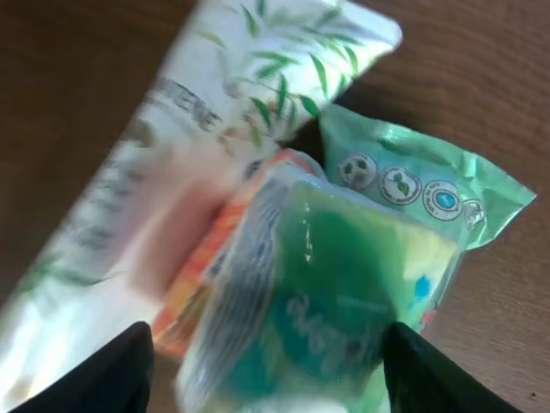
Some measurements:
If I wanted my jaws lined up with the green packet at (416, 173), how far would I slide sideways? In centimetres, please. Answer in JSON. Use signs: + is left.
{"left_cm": -5.1}

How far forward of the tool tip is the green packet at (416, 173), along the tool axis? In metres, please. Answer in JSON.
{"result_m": 0.046}

